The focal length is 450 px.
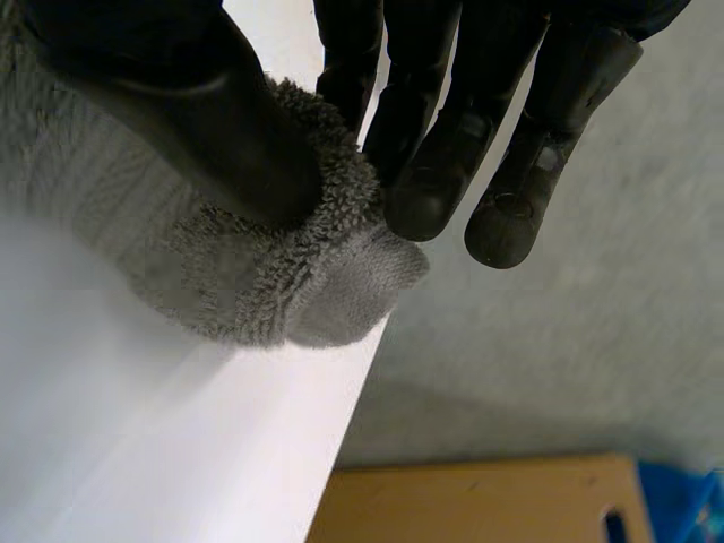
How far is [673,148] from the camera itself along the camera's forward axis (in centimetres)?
51.4

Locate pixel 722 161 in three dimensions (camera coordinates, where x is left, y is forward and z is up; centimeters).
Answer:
(-41.9, 50.7, 12.3)

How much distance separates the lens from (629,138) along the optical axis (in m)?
0.522

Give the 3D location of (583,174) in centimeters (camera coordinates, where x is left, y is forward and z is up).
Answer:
(-28.4, 55.9, 11.7)

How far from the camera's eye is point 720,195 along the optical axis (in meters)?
0.526

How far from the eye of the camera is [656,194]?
0.546 meters

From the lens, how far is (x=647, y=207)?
55.7cm

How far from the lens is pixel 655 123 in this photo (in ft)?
1.660

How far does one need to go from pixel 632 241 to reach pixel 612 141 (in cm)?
14.1

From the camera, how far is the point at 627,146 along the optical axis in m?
0.527

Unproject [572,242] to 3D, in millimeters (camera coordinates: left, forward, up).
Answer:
(-295, 609, 34)

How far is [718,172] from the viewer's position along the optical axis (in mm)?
515

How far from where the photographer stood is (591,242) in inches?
23.69
